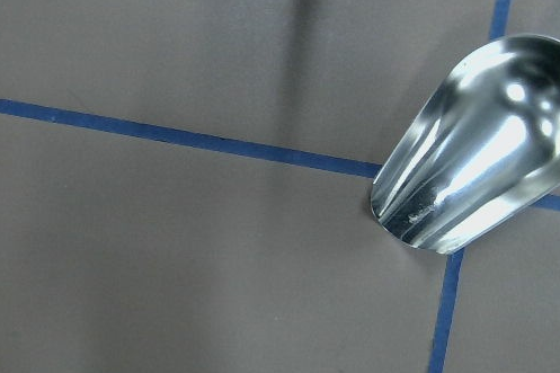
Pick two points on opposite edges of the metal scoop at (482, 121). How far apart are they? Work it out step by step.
Actual size ≈ 9.5 cm
Edges: (450, 72), (535, 199)
Size in pixels = √((535 − 450)² + (199 − 72)²) = 153 px
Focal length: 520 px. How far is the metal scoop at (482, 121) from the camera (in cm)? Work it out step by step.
Distance = focal length × actual size / size in pixels = 520 × 9.5 / 153 = 32.3 cm
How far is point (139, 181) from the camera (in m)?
0.359
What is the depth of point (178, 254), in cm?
35.9
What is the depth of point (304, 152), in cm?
35.6
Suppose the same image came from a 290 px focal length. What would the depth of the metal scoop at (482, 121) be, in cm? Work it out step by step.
Distance = focal length × actual size / size in pixels = 290 × 9.5 / 153 = 18.0 cm
